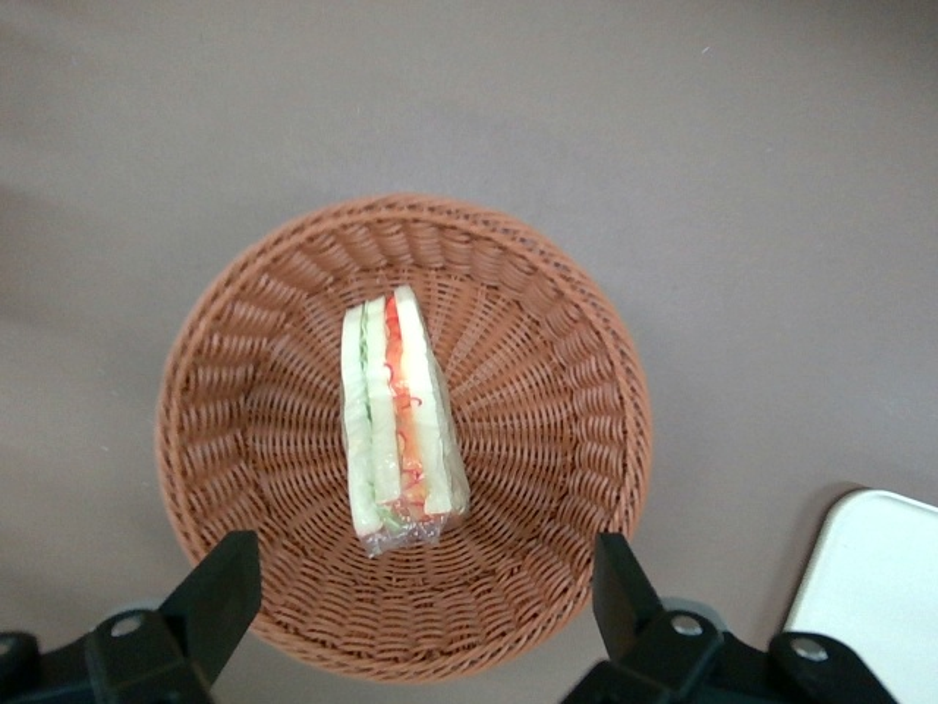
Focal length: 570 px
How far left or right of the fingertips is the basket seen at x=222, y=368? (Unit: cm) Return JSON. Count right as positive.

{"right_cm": -14.2}

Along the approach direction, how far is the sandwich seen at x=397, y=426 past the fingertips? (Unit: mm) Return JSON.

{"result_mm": 121}

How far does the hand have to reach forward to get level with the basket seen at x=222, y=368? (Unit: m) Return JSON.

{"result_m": 0.194}

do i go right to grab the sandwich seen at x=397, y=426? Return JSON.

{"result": false}

